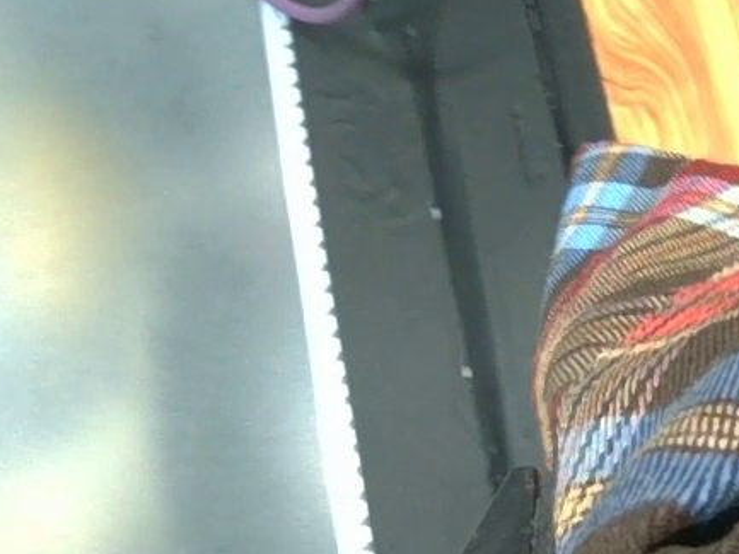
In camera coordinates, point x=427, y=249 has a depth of 50.1 cm.
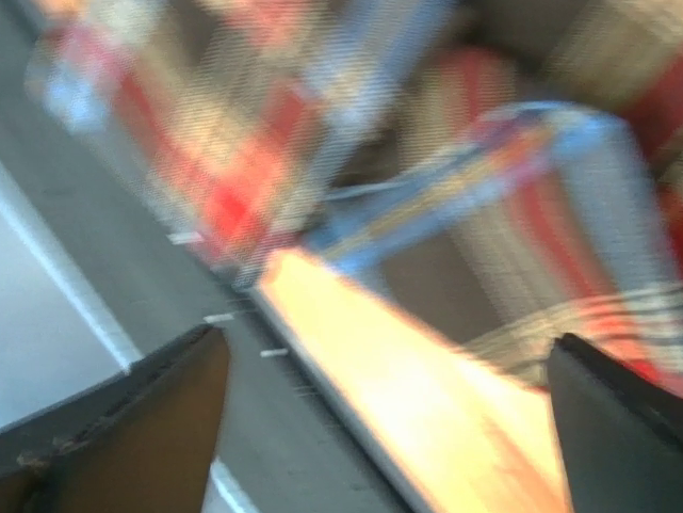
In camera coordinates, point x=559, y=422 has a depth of 13.5 cm.
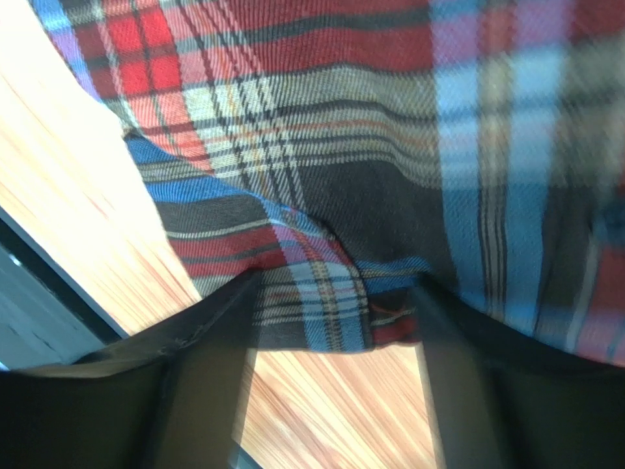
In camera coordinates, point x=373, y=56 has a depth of 9.9 cm.
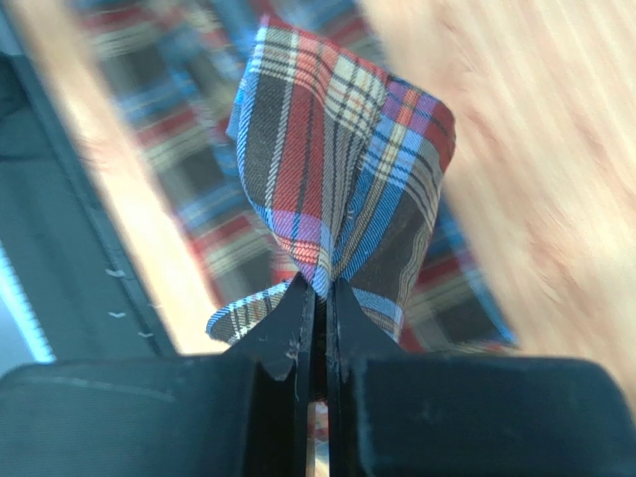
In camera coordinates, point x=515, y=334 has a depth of 39.1 cm.
